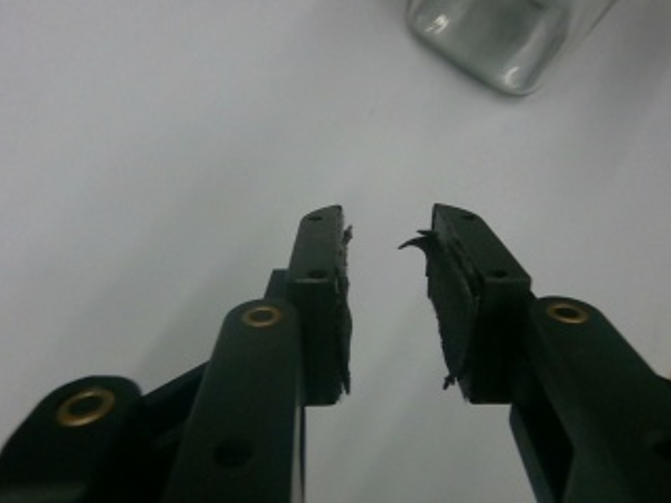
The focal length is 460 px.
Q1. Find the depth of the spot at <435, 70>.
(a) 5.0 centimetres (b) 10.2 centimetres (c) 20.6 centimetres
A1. (c) 20.6 centimetres

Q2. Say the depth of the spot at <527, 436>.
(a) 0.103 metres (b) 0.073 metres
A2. (b) 0.073 metres

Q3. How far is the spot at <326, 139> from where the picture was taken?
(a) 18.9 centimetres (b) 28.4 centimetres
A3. (a) 18.9 centimetres

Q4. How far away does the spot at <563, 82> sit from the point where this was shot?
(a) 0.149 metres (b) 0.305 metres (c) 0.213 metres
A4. (c) 0.213 metres

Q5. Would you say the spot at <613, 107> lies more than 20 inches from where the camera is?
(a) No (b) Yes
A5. (a) No

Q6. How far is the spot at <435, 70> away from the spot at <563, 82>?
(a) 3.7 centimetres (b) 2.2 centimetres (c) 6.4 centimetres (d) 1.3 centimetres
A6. (c) 6.4 centimetres

